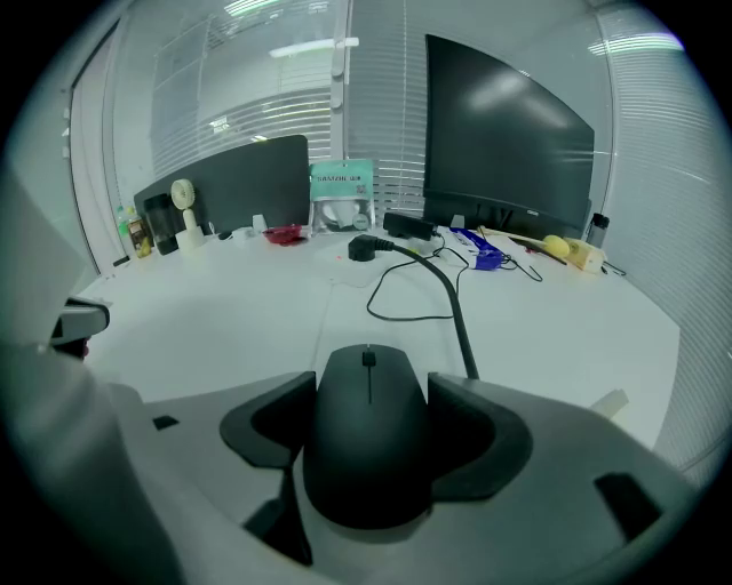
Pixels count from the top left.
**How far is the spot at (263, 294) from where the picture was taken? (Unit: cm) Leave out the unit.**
19.9

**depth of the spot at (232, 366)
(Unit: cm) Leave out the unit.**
11.3

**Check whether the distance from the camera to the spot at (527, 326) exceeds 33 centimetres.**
No.

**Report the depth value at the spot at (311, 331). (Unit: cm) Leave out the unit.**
15.1

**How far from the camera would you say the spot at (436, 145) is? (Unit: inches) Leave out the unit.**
10.0

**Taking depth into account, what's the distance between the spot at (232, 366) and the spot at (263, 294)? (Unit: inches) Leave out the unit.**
4.1

